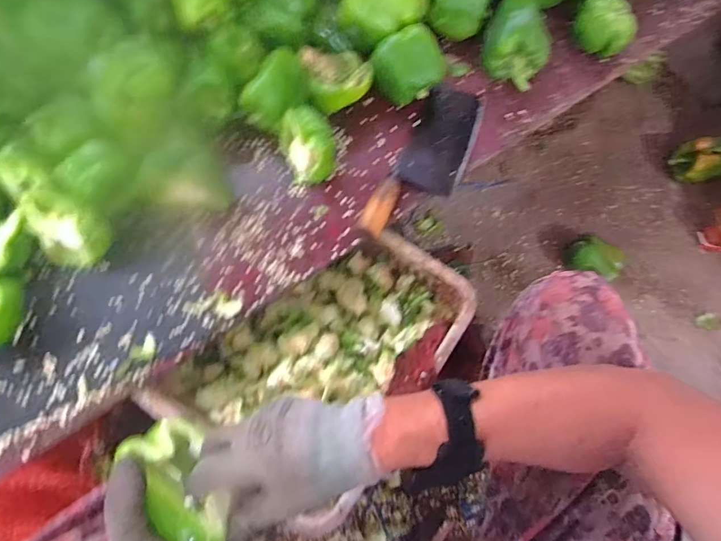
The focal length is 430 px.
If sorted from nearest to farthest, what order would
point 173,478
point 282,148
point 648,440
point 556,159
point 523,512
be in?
1. point 648,440
2. point 173,478
3. point 523,512
4. point 282,148
5. point 556,159

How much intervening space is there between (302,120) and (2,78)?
38.7 centimetres

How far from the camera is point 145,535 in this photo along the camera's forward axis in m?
0.316

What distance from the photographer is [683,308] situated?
802 millimetres

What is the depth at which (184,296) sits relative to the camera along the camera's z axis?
0.574 meters

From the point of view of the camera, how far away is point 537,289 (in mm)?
422

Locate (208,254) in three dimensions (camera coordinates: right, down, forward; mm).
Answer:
(-199, -22, 588)

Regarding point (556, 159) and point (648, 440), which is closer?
point (648, 440)

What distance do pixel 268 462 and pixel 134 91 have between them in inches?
19.08

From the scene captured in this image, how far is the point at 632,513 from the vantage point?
35.8 centimetres

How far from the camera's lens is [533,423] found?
0.324 m

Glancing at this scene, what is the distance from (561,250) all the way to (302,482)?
2.406 feet

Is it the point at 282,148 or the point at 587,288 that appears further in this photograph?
the point at 282,148

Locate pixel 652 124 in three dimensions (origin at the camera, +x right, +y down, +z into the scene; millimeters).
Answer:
(697, -349, 986)

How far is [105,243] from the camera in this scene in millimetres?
587

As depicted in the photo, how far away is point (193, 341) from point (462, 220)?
0.588 meters

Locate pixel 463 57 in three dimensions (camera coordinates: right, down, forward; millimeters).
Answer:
(163, -336, 665)

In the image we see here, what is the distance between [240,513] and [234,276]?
0.311 m

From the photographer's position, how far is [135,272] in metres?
0.596

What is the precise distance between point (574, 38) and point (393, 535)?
847 millimetres

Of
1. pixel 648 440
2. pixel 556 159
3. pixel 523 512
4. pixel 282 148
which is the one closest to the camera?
pixel 648 440

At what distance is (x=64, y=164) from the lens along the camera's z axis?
1.859 ft
